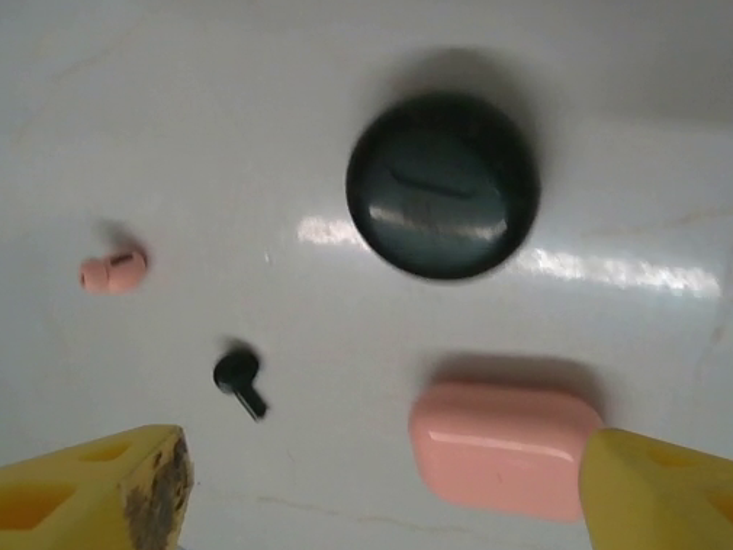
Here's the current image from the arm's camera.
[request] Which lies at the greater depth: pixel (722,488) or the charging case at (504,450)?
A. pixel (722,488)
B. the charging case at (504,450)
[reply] B
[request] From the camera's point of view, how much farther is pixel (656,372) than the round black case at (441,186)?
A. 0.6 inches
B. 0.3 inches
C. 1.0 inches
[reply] C
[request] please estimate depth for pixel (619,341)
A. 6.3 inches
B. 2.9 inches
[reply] A
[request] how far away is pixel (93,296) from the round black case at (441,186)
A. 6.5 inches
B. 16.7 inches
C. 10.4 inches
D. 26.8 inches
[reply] A
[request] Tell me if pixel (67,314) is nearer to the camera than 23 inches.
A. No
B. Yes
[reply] B
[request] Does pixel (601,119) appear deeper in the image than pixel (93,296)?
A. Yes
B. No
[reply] B
